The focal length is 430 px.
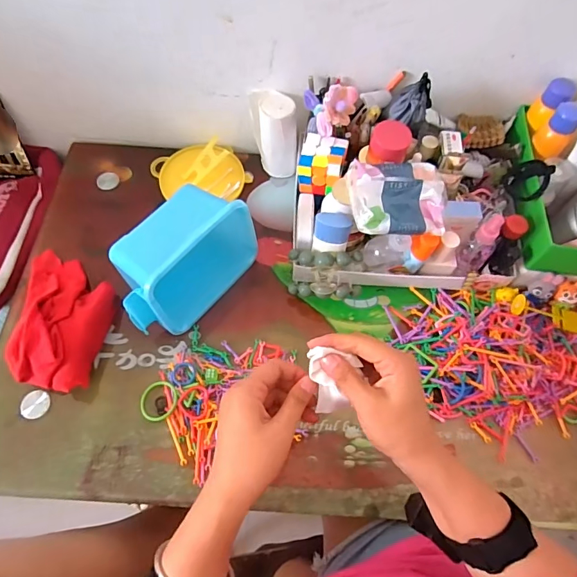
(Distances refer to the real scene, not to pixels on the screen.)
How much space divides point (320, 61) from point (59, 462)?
59.7cm

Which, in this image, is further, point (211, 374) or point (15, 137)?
point (15, 137)

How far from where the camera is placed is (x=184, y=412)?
52.3cm

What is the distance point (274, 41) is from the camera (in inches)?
21.93

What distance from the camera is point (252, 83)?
598 millimetres

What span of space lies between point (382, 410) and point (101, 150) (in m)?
0.631

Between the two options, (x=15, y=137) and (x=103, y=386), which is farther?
(x=15, y=137)

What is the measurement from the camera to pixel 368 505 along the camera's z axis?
19.32 inches

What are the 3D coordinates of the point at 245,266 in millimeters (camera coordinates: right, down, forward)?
(-61, -30, 610)

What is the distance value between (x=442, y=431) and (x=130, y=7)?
0.665 metres

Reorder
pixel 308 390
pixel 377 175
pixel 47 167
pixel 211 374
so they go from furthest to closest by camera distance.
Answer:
1. pixel 47 167
2. pixel 211 374
3. pixel 377 175
4. pixel 308 390

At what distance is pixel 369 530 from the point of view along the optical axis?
0.498 metres

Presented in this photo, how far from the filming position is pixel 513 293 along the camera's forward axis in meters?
0.575

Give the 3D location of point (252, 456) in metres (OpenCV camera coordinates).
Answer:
(-0.028, 0.130, 0.332)

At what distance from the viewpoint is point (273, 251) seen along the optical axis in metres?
0.641

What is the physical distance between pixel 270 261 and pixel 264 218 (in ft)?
0.327

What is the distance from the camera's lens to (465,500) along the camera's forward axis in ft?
1.095

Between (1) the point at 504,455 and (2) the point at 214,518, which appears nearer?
(2) the point at 214,518

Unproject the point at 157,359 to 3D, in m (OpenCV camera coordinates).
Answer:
(-0.171, 0.093, 0.564)

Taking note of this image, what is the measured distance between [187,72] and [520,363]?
1.928 ft

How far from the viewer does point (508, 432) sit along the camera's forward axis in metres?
0.522

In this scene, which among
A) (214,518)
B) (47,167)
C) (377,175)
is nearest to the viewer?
(214,518)

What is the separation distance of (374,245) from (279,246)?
6.12 inches
